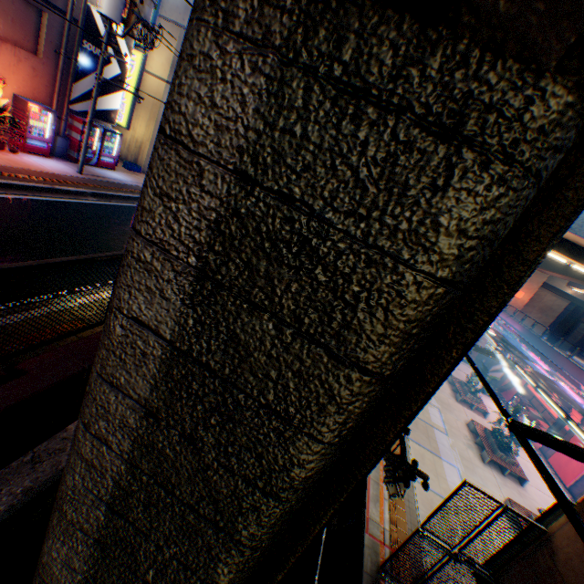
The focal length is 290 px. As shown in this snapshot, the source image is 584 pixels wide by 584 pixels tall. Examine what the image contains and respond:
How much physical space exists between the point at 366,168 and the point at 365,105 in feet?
0.60

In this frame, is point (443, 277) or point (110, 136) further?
point (110, 136)

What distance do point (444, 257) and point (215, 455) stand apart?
1.32m

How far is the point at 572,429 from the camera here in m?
10.8

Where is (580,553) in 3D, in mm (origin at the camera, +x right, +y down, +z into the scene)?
(7267, 6578, 7348)

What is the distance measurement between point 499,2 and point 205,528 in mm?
2338

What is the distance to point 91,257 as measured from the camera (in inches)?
136

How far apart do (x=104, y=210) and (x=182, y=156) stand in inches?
511

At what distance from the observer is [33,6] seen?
1140 centimetres

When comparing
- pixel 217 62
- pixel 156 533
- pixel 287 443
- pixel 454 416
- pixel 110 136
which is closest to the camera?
pixel 217 62

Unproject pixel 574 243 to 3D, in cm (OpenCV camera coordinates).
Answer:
(1217, -210, 1258)

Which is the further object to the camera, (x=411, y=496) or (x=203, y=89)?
(x=411, y=496)

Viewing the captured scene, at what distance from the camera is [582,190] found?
4.64 ft

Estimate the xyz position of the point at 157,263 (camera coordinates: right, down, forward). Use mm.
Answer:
(-575, -123, 1248)

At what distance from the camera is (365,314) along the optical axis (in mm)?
1047

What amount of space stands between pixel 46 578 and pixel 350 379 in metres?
2.86

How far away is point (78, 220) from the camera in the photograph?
9.86 m

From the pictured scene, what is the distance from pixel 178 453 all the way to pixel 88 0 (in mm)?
18726

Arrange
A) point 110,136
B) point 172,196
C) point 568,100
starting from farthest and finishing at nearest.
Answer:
point 110,136, point 172,196, point 568,100

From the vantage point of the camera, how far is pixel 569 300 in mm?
40000

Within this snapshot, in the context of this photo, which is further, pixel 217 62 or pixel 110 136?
pixel 110 136

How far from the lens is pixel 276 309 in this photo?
1141 millimetres

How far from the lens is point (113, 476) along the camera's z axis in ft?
5.42
